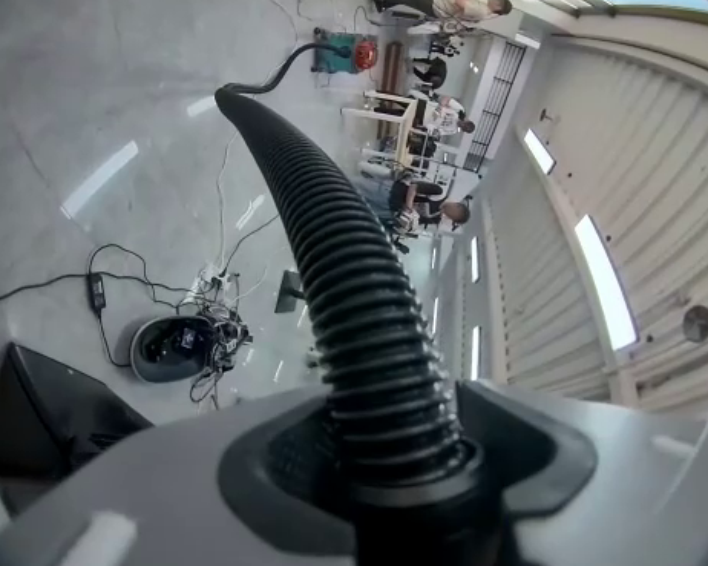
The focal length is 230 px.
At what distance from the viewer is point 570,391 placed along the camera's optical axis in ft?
4.778

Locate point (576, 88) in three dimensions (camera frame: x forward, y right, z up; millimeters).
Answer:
(1492, 2721, 2542)

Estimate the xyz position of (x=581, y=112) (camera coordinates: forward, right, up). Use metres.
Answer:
(1.494, 2.617, 2.070)

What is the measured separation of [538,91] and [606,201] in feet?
9.611

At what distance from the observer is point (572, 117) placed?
167.7cm

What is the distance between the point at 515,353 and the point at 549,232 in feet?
5.592

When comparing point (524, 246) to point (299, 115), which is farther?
point (524, 246)

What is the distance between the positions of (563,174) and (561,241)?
0.922 m

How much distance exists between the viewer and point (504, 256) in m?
3.437

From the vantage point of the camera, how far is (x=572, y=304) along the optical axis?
1672 mm

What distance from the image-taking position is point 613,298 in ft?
3.148

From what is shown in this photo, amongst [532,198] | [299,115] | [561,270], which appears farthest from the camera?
[532,198]

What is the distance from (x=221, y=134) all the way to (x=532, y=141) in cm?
348.9

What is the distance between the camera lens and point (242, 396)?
1784 mm

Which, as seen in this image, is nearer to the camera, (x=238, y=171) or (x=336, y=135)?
(x=238, y=171)

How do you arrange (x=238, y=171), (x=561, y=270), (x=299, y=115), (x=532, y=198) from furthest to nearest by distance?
(x=532, y=198) → (x=561, y=270) → (x=299, y=115) → (x=238, y=171)

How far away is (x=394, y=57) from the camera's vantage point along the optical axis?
281.7 cm

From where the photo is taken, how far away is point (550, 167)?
1798mm

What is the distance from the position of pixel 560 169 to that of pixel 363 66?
8.742ft

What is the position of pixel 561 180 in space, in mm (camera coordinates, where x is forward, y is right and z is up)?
(1982, 2531, 1289)

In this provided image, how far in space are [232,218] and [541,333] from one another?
313.3 centimetres

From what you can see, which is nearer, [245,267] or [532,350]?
[245,267]

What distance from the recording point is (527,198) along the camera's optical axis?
282.6 cm
